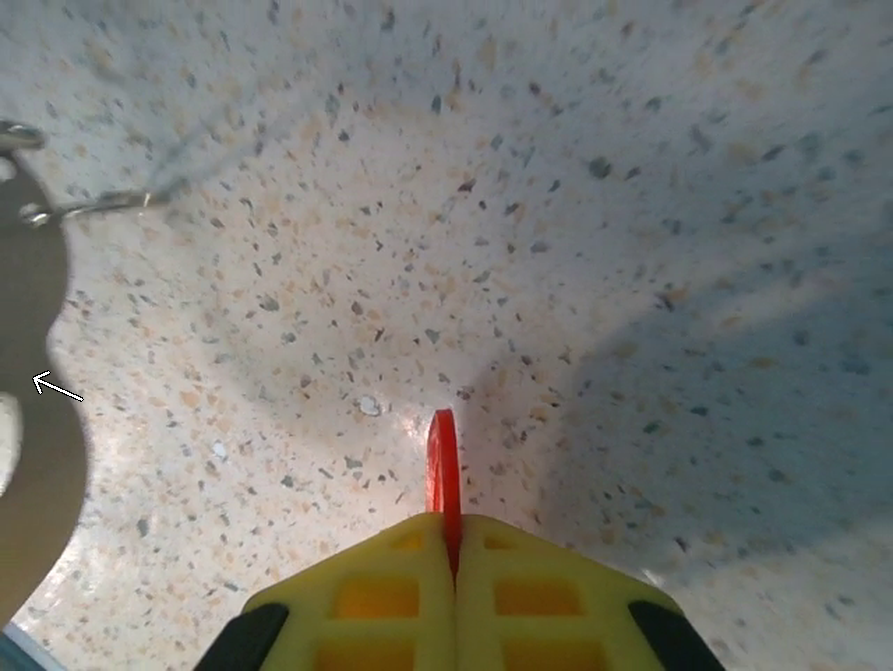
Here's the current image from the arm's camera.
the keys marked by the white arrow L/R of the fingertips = left
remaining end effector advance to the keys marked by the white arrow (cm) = 5
